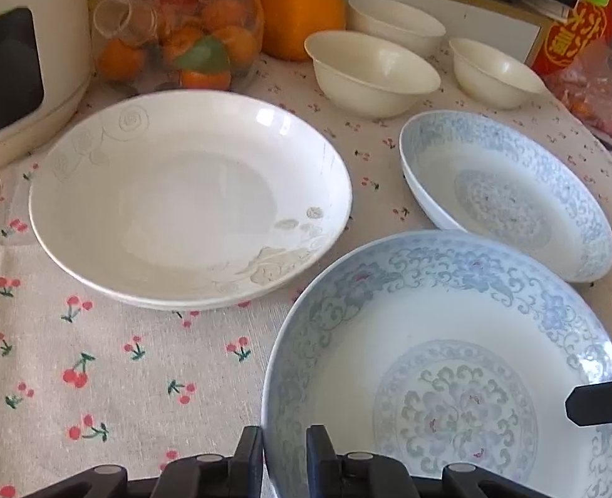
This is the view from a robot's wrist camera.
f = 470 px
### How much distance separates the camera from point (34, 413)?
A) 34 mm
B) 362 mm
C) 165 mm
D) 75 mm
C

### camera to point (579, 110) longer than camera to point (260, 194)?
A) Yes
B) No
A

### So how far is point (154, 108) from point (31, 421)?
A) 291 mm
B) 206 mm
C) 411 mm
B

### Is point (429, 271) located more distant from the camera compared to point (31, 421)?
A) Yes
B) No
A

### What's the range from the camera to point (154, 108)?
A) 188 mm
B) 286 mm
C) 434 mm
B

